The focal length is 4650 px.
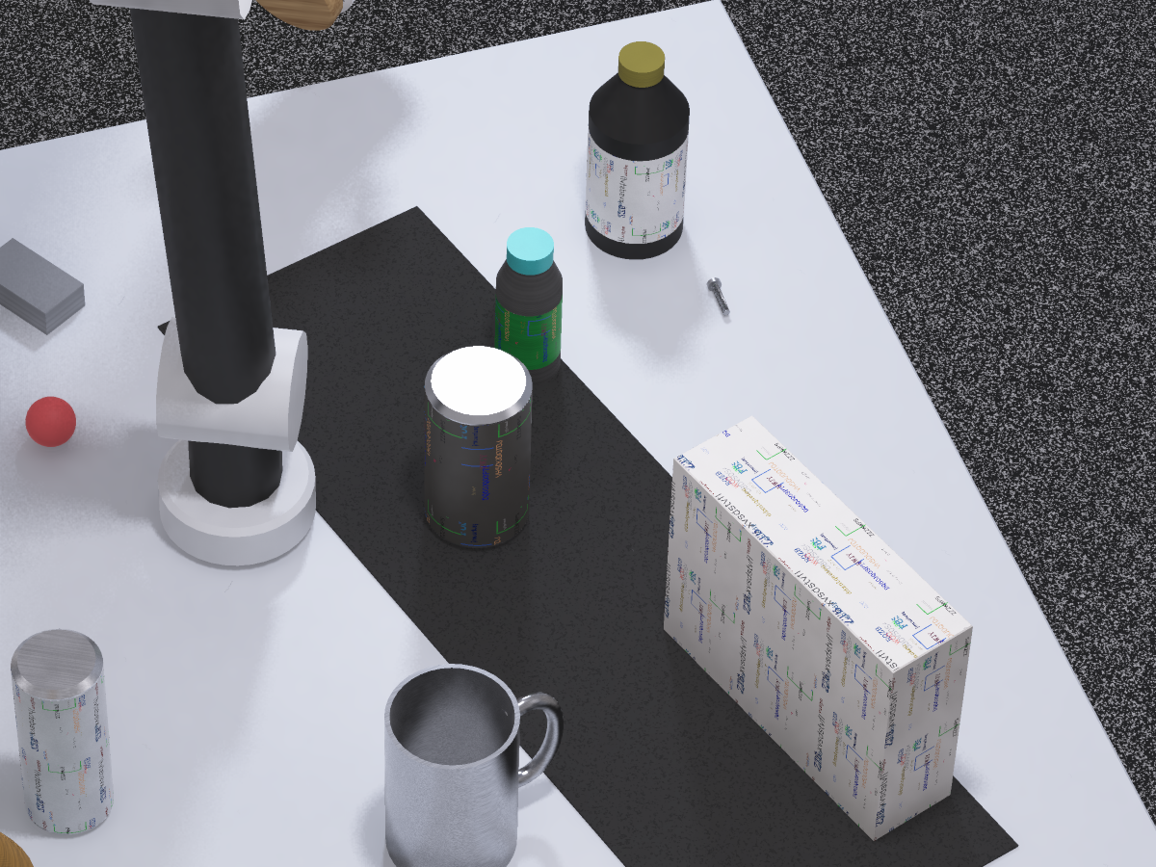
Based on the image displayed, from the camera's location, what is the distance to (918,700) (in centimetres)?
269.2

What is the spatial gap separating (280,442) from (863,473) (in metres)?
0.39

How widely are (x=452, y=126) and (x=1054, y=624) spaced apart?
0.91 meters

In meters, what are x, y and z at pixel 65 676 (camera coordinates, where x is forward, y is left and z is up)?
(2.667, 0.293, -0.139)

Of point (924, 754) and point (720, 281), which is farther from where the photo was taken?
point (720, 281)

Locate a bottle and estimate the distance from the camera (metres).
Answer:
[637,158], 3.026 metres

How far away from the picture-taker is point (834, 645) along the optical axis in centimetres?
269.6

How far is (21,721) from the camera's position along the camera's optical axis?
8.830 ft

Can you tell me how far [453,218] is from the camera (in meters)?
3.12

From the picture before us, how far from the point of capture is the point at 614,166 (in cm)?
303.7

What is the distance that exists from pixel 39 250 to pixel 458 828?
0.60 meters

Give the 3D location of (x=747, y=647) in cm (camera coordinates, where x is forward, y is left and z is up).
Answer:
(279.1, -10.1, -12.9)

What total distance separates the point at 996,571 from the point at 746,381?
22.1cm

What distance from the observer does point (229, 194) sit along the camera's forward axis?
262.0cm

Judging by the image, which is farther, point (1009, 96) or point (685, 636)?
point (1009, 96)

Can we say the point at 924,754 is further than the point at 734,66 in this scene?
No

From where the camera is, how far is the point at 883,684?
2.67 metres

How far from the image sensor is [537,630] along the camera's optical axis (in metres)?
2.87
